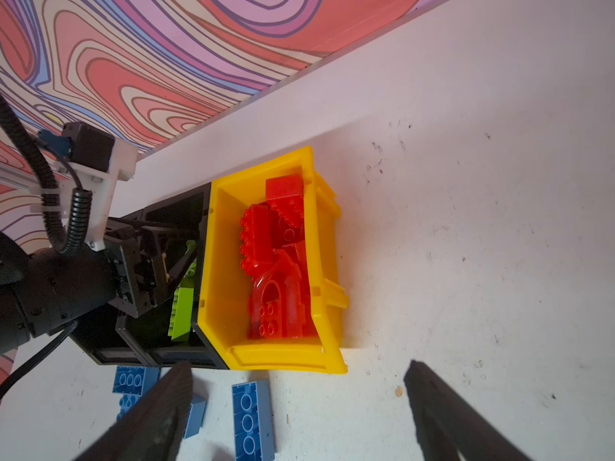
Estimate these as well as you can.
To keep away from the blue lego seen at x=253, y=439, should the gripper head left or head right?
right

Please say which is closer to the gripper's fingertips: the blue brick seen at x=135, y=380 or the yellow container seen at x=309, y=354.
the yellow container

quick one: in the image, would the blue lego seen at x=253, y=439 go down or up to get to the yellow container seen at x=309, y=354?
up

Along the gripper's pointing axis, does a displacement of 0.03 m bring the fingertips beyond the plane level with the blue lego seen at x=253, y=439?
no

